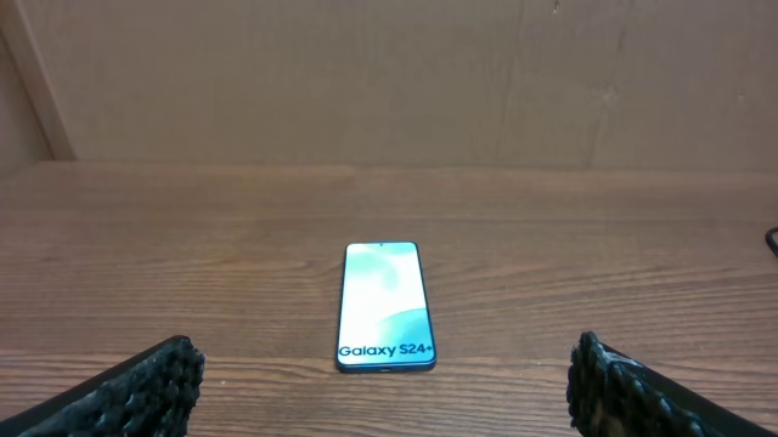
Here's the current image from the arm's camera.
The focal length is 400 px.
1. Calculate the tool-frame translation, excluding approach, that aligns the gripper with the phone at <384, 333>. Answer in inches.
0.1 inches left / 5.7 inches down
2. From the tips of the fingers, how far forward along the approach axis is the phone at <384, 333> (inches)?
6.6 inches
